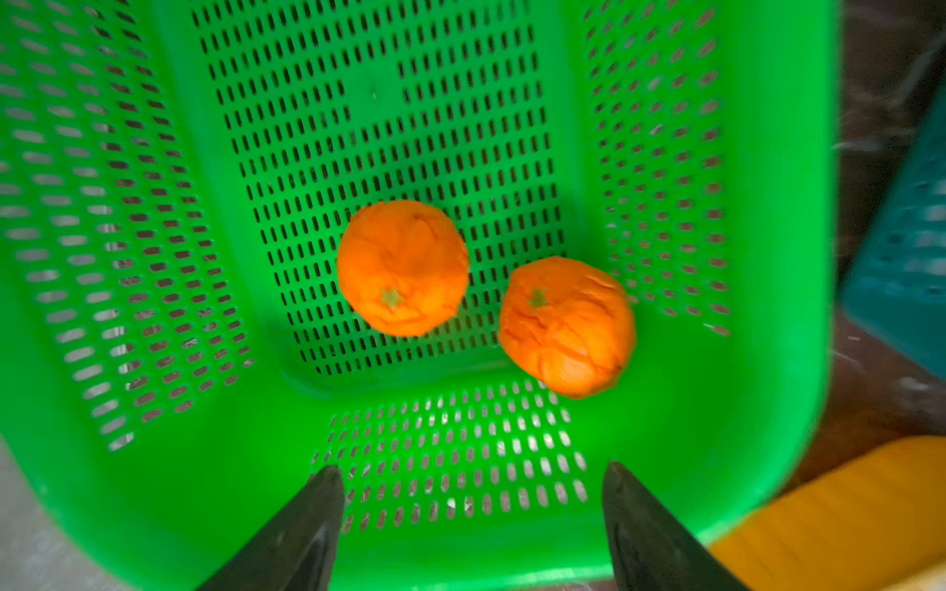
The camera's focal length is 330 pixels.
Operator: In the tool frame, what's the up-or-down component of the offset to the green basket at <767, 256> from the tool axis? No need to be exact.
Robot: 2 in up.
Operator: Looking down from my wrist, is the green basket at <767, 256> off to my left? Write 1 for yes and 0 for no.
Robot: 0
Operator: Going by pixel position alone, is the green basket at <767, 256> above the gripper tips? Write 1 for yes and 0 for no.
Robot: 1.
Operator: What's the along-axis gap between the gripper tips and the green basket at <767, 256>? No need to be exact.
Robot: 1 in.
